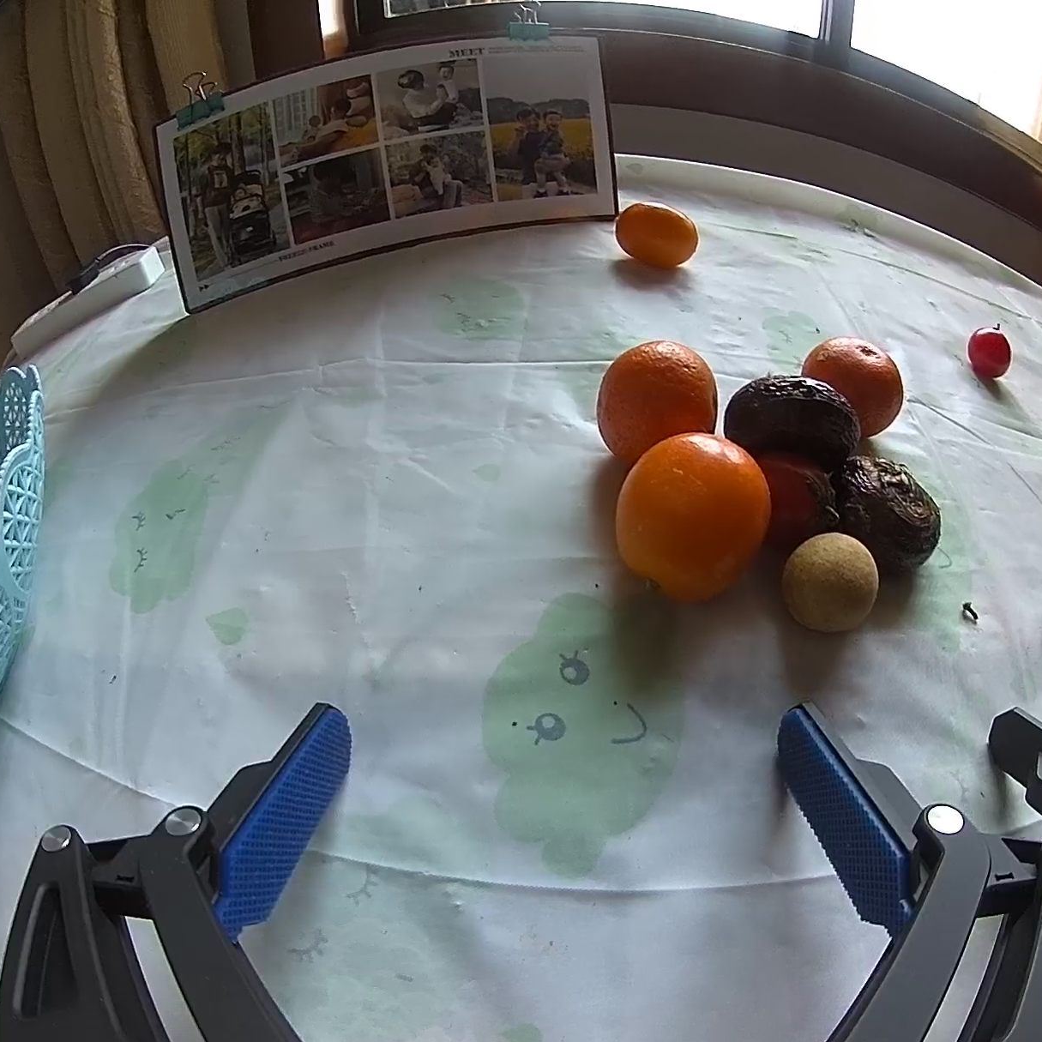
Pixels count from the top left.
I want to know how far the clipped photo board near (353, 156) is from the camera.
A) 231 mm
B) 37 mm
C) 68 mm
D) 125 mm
A

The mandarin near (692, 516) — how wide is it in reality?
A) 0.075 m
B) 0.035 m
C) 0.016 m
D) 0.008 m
B

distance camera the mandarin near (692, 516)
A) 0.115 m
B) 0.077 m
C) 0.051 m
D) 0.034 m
A

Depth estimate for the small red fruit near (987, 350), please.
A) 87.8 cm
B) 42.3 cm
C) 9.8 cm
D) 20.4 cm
D

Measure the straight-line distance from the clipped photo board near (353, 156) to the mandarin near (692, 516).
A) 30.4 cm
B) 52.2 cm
A

